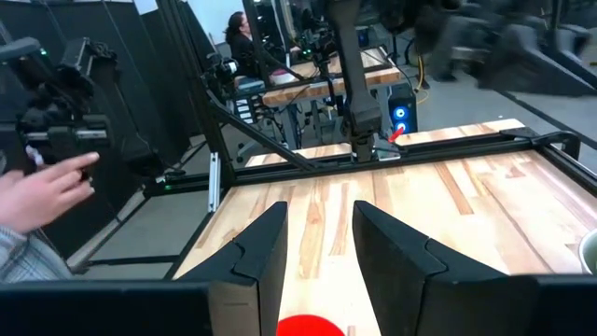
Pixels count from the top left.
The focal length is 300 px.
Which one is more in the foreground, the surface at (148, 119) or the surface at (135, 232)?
The surface at (135, 232) is closer.
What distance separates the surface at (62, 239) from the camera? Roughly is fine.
It's roughly 8 ft from the lens.
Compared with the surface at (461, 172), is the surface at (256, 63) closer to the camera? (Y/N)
N
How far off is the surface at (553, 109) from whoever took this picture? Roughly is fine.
About 10 ft.
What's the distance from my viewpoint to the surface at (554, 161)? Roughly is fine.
2 ft.
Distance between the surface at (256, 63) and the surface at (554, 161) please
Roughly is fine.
~6 ft
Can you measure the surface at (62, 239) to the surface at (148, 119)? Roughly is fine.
Straight line: 5 ft.
